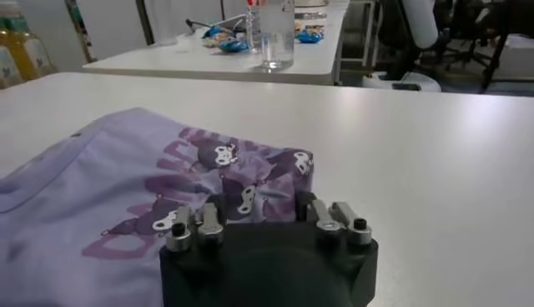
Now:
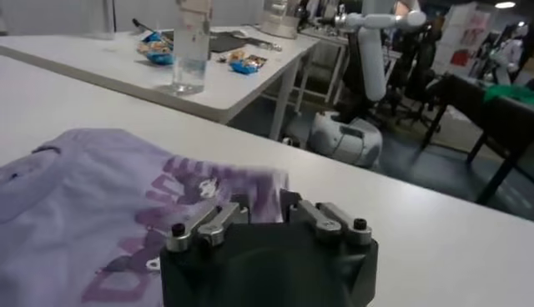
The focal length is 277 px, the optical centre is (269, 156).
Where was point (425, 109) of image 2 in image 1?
[477, 46]
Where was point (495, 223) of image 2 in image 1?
out of view
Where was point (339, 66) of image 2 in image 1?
[371, 25]
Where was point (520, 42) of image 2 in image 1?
out of view
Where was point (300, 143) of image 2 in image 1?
hidden
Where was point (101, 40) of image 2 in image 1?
[168, 46]
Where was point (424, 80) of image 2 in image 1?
[472, 13]
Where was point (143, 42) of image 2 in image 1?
[205, 37]
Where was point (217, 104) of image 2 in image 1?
[317, 71]
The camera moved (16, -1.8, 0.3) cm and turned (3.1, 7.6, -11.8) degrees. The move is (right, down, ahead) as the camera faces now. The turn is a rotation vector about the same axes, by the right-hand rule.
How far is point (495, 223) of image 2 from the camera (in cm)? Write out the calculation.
Same point in image 1: out of view, so can't triangulate
Depth ≈ 40.1 cm
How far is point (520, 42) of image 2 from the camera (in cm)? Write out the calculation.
Same point in image 1: out of view, so can't triangulate
Depth ≈ 452.8 cm
